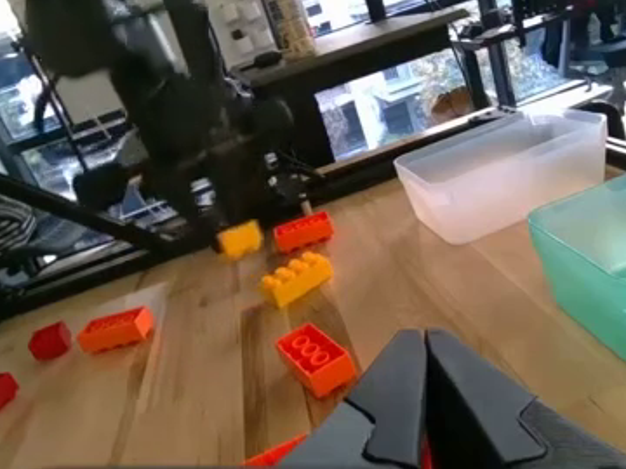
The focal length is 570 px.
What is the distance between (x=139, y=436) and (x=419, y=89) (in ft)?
10.555

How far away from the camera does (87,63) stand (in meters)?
0.412

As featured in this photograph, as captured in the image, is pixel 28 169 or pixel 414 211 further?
pixel 28 169

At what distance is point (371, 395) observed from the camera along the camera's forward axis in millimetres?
75

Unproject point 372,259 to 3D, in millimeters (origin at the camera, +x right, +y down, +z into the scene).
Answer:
(60, 25, 555)

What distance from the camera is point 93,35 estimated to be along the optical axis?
1.324ft

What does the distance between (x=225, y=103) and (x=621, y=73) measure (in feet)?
11.016

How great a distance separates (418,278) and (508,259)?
79 mm

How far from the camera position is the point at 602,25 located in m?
3.043

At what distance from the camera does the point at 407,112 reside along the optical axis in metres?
3.385

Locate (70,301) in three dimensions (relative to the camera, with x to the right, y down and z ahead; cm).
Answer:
(-30.2, 8.5, 74.0)

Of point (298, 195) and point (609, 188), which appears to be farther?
point (298, 195)

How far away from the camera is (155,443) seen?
0.403 metres

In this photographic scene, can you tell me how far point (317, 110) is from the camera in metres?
1.120

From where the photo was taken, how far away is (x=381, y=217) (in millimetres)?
649

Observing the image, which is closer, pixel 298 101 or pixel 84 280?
pixel 84 280

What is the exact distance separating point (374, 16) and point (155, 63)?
50.29 inches

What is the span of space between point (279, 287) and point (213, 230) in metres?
0.081

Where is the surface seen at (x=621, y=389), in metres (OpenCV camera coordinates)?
(0.172, 0.087, 0.294)

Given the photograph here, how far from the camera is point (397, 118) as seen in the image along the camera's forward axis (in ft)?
11.108

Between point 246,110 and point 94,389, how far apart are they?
0.275 m

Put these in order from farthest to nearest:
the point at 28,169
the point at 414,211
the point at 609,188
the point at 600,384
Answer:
the point at 28,169, the point at 414,211, the point at 609,188, the point at 600,384

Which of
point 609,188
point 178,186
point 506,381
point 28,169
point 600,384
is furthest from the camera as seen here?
point 28,169
